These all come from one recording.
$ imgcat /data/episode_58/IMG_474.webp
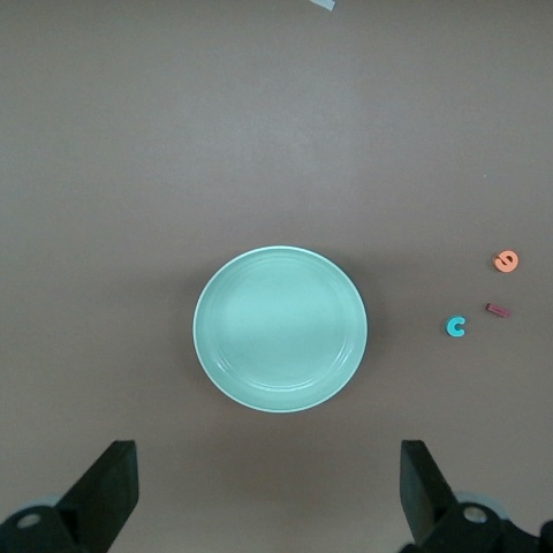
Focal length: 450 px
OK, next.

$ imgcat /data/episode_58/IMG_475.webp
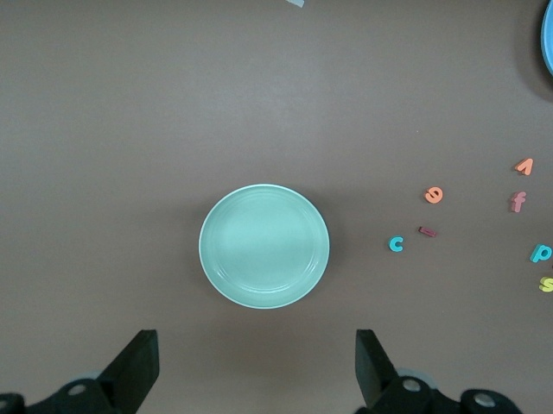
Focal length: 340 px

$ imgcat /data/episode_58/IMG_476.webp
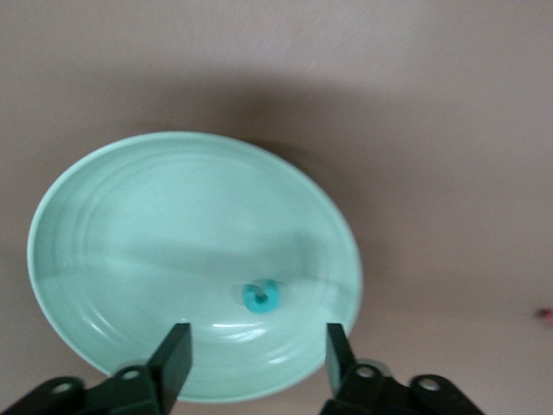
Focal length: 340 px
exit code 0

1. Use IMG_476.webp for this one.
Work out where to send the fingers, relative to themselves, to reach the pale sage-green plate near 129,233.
3.4 in to the left, 1.7 in up, 2.2 in forward
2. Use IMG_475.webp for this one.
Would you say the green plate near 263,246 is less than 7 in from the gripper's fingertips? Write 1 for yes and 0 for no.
0
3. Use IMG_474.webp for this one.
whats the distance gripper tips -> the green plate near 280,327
14.4 in
